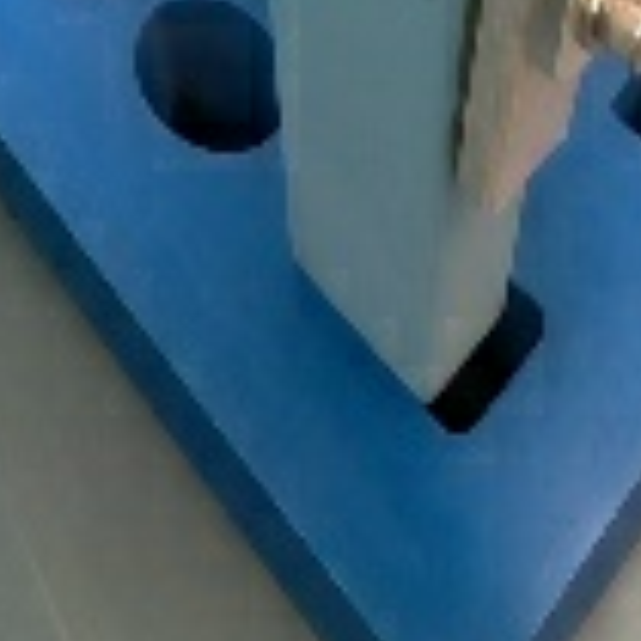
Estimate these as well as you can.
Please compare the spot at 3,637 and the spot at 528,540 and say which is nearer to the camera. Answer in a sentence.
Comparing how far the spot at 3,637 and the spot at 528,540 are from the camera, the nearer is the spot at 528,540.
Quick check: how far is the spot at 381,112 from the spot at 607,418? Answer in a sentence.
The distance separating the spot at 381,112 and the spot at 607,418 is roughly 0.071 m.
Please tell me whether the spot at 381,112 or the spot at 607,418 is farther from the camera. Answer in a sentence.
Measured from the camera, the farther of the spot at 381,112 and the spot at 607,418 is the spot at 607,418.
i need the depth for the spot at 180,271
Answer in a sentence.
The range from the camera to the spot at 180,271 is 0.206 m.
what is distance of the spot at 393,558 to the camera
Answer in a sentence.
The spot at 393,558 has a depth from the camera of 0.177 m.
